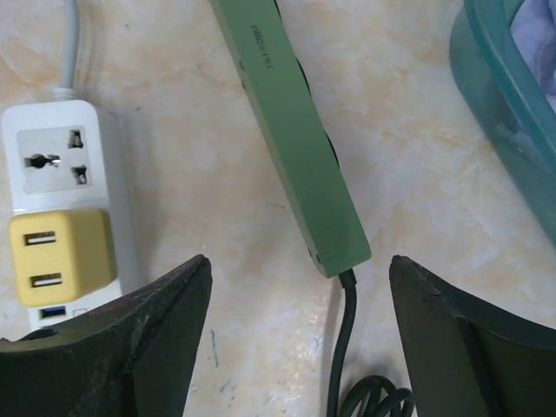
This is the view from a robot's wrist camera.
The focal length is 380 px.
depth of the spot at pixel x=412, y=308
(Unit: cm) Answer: 11.6 cm
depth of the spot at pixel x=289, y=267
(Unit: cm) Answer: 24.7 cm
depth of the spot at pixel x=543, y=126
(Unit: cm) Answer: 16.7 cm
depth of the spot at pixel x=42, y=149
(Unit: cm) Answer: 21.1 cm
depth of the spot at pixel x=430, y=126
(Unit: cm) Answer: 25.1 cm
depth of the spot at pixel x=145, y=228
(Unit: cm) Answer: 24.3 cm
